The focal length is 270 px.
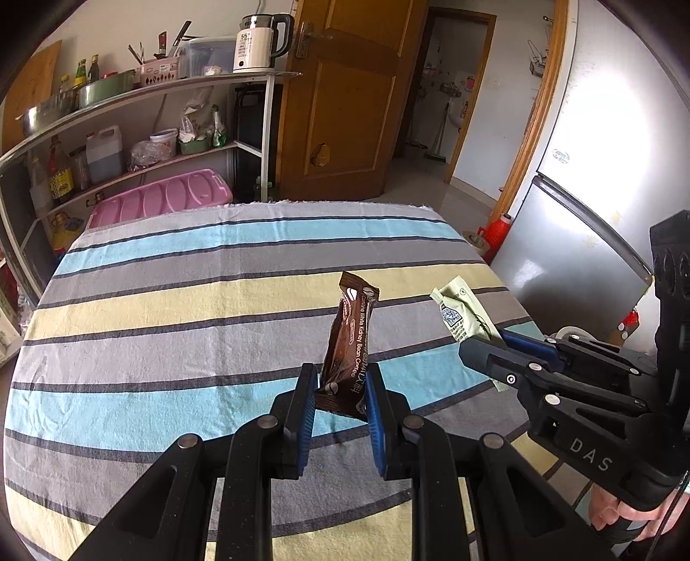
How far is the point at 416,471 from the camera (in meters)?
0.063

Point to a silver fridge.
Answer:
[581,207]

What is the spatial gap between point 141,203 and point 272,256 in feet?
2.534

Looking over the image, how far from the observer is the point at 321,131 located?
3.412 ft

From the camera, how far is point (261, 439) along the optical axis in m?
0.069

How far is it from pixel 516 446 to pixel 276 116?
1.225m

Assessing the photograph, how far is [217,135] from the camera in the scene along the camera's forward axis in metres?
0.876

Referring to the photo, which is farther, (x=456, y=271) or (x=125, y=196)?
(x=125, y=196)

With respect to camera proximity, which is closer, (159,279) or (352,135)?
(159,279)

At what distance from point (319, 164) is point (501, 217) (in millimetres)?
897

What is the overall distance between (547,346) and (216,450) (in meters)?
0.167

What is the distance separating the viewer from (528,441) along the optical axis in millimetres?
155

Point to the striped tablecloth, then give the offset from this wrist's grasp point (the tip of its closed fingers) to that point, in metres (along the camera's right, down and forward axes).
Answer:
[172, 302], offset (-0.149, -0.035, 0.068)

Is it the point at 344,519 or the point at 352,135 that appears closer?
the point at 344,519

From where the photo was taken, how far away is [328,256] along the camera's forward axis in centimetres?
27.5

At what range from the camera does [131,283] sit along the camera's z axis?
0.203 meters

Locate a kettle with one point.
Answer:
[258, 41]

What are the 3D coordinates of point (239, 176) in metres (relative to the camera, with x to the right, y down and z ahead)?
(-0.508, -0.619, 1.137)

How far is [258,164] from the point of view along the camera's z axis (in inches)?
38.99

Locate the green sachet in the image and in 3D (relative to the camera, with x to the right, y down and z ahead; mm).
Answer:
(464, 317), at (72, 9, 146)

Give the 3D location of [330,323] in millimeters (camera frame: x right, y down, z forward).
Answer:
(-9, 17, 214)

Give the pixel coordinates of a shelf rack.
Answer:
[142, 125]

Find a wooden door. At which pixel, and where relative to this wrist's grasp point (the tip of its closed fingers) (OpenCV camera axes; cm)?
(345,99), offset (1.4, -98.1, 84.7)
